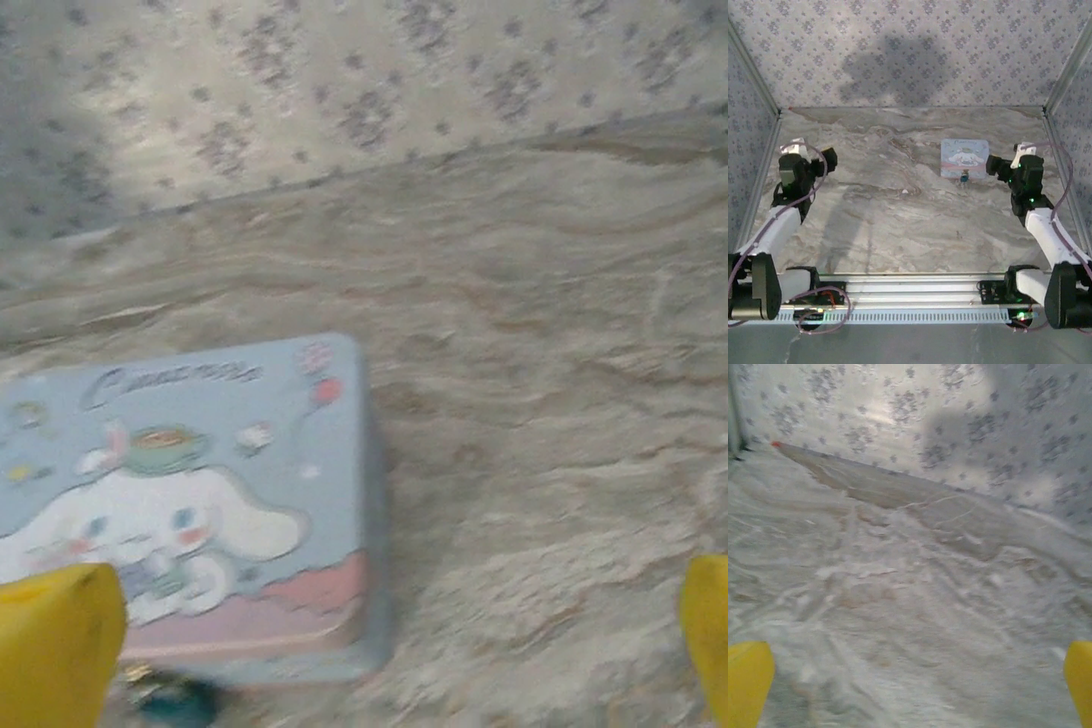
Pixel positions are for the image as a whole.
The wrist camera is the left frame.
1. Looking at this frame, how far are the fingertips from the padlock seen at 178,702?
About 7 in from the padlock seen at 178,702.
